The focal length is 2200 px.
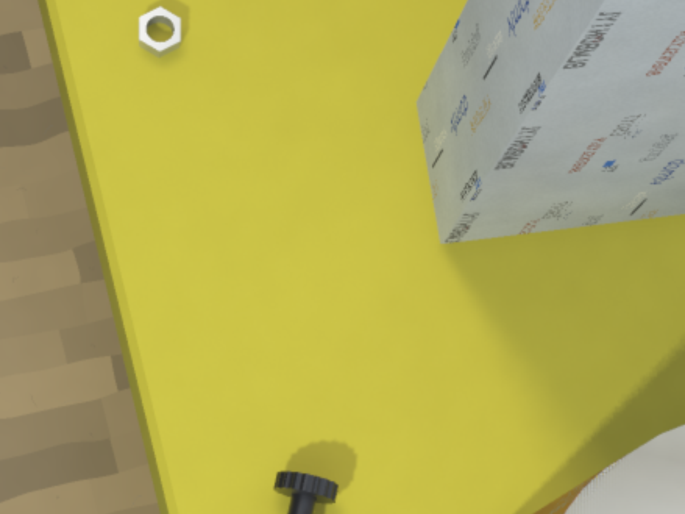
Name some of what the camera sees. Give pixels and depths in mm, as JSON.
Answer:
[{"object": "nut", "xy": [166, 19], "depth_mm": 527}]

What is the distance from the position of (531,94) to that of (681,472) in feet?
0.312

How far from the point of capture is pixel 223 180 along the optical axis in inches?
20.56

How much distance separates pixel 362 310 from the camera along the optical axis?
0.519m

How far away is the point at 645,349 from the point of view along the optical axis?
52.5cm

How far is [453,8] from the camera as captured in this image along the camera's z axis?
1.772 ft

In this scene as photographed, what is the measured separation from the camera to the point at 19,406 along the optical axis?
1270mm

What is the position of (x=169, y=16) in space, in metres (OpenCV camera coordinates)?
(-0.041, -0.057, 0.525)

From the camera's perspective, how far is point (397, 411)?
51.4cm

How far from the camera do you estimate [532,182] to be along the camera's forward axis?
18.88 inches

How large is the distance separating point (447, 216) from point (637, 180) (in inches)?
1.85

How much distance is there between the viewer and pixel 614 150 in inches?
18.27

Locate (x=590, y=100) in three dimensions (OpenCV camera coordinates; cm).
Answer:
(4.8, -3.0, 42.4)
